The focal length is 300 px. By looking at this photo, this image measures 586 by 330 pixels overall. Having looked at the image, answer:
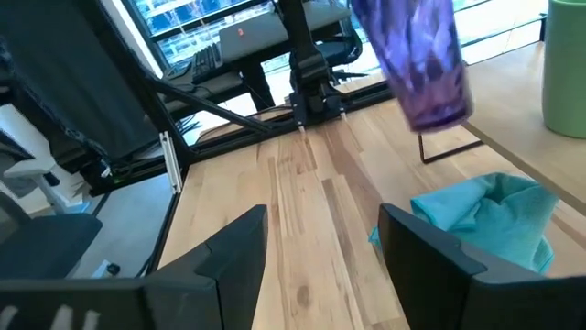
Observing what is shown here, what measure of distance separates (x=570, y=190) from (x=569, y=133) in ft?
0.246

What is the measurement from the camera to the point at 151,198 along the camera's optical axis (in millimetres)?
2670

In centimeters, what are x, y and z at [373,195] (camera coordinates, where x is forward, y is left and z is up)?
(51.8, -13.0, -5.0)

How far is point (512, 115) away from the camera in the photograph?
33.8 centimetres

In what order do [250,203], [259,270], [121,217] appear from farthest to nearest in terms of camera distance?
[121,217], [250,203], [259,270]

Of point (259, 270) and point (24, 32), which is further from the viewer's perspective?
point (24, 32)

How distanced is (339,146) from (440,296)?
0.608 meters

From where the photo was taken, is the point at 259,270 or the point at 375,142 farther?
the point at 375,142

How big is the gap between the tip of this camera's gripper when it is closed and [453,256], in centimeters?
4.8

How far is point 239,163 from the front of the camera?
0.743 meters

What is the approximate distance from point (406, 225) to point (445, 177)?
0.470m

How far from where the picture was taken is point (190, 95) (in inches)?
28.64

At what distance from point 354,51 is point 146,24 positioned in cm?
271.0

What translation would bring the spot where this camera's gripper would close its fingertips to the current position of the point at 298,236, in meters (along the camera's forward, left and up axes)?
(0.387, 0.009, -0.096)

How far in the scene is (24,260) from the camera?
1.286m

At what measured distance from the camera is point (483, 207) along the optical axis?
40.0 centimetres

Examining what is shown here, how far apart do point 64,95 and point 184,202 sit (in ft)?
9.463

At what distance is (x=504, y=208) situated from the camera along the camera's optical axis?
0.374m

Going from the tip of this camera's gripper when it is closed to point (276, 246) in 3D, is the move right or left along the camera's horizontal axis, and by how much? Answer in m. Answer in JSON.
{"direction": "left", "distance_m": 0.046}

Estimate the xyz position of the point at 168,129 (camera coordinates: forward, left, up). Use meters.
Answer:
(0.748, 0.329, 0.094)

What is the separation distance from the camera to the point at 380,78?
0.843 meters

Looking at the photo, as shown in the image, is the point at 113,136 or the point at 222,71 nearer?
the point at 222,71

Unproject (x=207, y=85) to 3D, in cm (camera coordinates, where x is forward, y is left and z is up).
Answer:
(115.4, 35.3, 31.6)

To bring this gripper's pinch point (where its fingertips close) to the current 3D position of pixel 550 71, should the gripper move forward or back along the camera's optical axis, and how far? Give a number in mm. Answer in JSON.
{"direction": "forward", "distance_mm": 159}

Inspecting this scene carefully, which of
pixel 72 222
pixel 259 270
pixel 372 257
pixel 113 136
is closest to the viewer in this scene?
pixel 259 270

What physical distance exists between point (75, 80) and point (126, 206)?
50.35 inches

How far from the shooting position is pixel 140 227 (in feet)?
7.539
